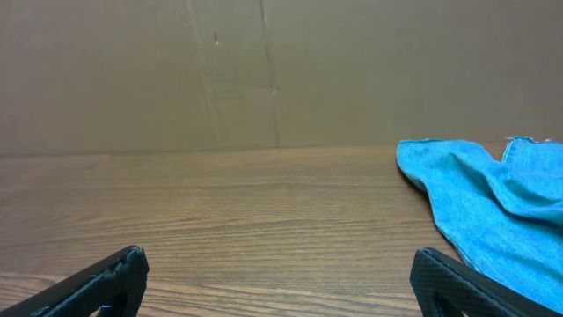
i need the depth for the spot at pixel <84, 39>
23.9 inches
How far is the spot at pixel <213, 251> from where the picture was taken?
14.5 inches
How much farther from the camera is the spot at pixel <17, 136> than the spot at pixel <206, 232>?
13.7 inches
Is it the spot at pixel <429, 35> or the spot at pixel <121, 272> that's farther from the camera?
the spot at pixel <429, 35>
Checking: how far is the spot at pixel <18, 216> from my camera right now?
19.5 inches
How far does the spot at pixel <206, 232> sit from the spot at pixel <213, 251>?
1.7 inches
